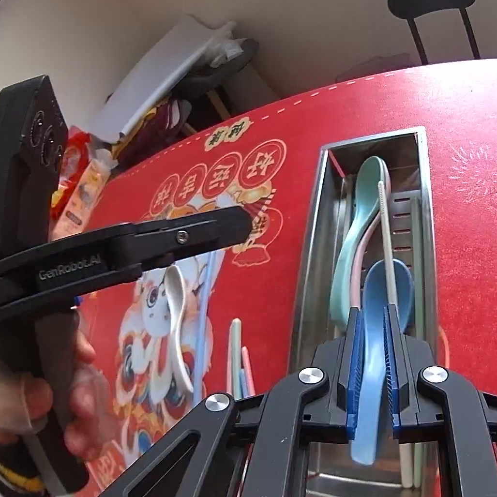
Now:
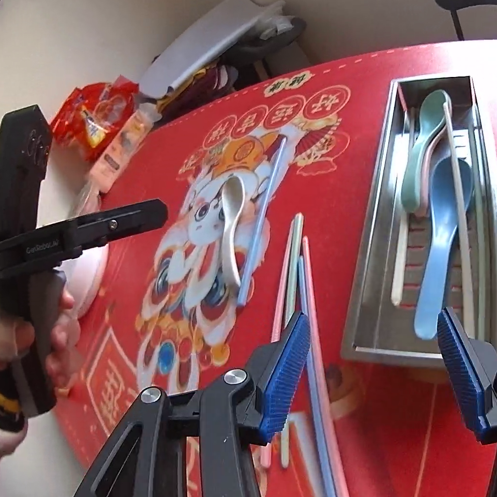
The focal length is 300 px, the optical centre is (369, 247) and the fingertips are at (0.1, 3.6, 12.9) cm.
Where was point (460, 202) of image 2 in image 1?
[395, 318]
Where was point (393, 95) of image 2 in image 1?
[323, 166]
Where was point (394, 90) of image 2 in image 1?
[324, 159]
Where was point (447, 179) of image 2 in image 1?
[382, 287]
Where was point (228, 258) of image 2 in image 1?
[177, 362]
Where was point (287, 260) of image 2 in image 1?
[230, 370]
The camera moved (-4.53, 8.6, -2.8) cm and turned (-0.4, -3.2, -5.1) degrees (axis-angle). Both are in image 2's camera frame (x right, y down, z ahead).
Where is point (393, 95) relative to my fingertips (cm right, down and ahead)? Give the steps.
Same point in image 1: (323, 166)
Lens distortion: too large to triangulate
Estimated depth ≈ 28.2 cm
Right of the camera ≈ 2.5 cm
Down from the camera ≈ -15.7 cm
From the fingertips = (right, down, depth) - fingertips = (2.5, -15.7, 28.2) - (0.1, 3.6, 12.9) = (2.4, -19.3, 15.3) cm
Between the fingers? no
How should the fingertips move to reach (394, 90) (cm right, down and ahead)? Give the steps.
Same point in image 1: (324, 159)
Lens distortion: too large to triangulate
Estimated depth ≈ 28.6 cm
Right of the camera ≈ 2.6 cm
Down from the camera ≈ -16.6 cm
From the fingertips = (right, down, depth) - fingertips = (2.6, -16.6, 28.6) - (0.1, 3.6, 12.9) = (2.5, -20.2, 15.7) cm
Between the fingers? no
